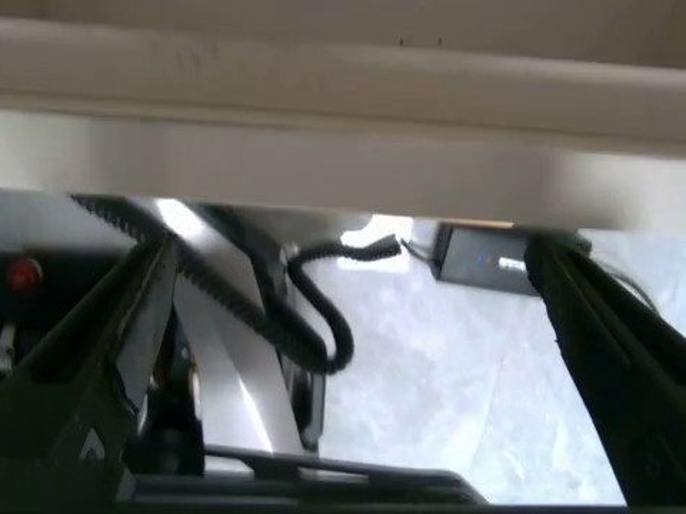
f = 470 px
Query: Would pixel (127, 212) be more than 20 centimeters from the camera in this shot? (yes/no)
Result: yes
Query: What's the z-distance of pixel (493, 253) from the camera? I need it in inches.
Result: 30 inches
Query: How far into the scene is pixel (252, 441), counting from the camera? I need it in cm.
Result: 54 centimeters
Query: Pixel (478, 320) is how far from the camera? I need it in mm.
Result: 828 millimeters
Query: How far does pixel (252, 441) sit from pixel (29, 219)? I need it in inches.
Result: 13 inches
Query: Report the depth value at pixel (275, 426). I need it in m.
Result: 0.54 meters
